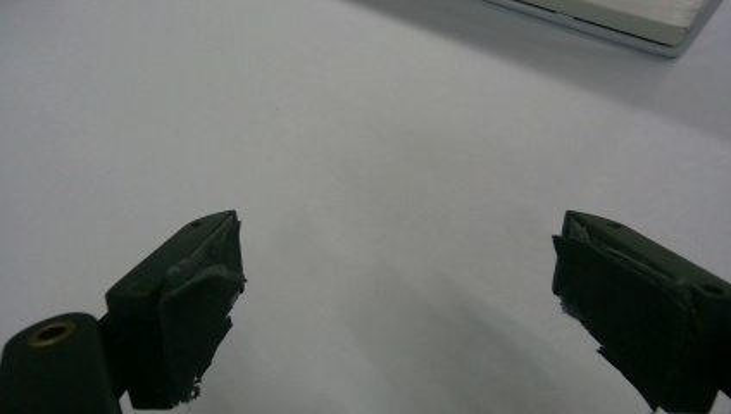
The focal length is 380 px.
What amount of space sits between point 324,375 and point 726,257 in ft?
0.492

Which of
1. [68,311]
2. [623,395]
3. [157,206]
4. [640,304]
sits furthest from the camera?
[157,206]

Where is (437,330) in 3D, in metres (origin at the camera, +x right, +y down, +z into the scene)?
(0.025, 0.044, 0.132)

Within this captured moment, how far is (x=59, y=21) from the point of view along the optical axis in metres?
0.259

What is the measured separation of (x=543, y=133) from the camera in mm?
174

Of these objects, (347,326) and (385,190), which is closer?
(347,326)

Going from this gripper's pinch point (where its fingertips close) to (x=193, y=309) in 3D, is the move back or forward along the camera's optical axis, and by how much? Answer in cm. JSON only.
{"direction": "back", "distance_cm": 4.3}

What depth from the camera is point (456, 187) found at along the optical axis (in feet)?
0.533

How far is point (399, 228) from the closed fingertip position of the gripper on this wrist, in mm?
42

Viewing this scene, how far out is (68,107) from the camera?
210 millimetres

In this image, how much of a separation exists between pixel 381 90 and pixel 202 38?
4.99 inches

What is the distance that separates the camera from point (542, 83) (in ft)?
0.627

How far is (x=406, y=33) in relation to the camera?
0.732ft

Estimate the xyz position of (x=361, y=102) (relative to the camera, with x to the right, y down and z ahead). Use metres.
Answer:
(-0.002, -0.054, 0.195)

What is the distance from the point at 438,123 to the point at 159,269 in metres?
0.146

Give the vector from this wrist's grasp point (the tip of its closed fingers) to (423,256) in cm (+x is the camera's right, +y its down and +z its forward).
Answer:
(1.4, 1.3, 3.5)

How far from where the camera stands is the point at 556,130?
0.174m

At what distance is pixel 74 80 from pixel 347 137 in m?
0.176

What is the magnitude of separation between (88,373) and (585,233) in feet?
0.304

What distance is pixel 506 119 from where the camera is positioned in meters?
0.180

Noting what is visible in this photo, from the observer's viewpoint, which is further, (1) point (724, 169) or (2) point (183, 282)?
(1) point (724, 169)

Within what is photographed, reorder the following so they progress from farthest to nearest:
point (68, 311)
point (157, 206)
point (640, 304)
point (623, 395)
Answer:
point (157, 206)
point (68, 311)
point (623, 395)
point (640, 304)

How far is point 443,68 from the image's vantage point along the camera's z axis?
0.204 meters

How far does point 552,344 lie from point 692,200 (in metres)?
0.086

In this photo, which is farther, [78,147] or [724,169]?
[78,147]

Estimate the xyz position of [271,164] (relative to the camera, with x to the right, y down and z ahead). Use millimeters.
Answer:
(-44, -20, 177)

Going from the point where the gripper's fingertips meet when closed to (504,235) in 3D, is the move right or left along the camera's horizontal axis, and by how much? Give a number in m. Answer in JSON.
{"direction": "right", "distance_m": 0.046}
